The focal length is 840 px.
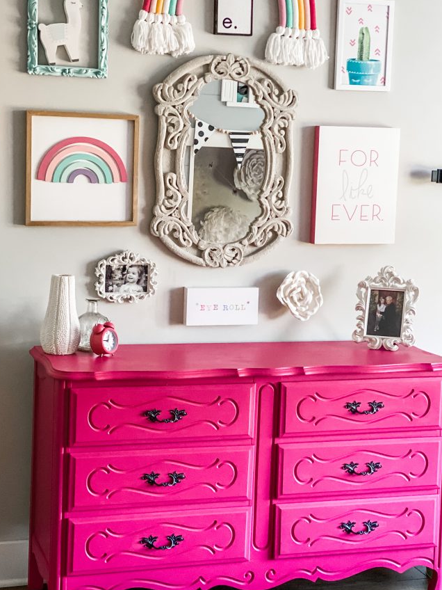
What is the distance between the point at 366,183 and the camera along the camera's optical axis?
308 centimetres

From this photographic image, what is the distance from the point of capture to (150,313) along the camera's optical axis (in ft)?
9.66

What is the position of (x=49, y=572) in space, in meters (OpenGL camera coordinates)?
(-0.51, -0.82, -2.50)

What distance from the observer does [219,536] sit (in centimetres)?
264

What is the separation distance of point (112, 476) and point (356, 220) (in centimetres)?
129

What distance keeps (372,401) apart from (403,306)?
15.2 inches

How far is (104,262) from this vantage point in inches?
112

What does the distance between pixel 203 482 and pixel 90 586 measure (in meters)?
0.46

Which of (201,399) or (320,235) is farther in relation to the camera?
(320,235)

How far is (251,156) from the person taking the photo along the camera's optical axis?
9.71ft

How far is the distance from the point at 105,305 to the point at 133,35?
91cm

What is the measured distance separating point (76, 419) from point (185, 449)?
0.35 meters

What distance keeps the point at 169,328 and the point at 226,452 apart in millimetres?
553

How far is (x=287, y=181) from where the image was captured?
9.85 ft

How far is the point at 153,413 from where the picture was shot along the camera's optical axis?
2.53 m

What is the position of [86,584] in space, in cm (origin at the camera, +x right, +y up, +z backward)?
(-41, -87, -255)

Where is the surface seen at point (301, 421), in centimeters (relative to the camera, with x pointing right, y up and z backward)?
(26, -40, -268)

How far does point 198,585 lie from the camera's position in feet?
8.70

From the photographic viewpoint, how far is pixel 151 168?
2898 mm
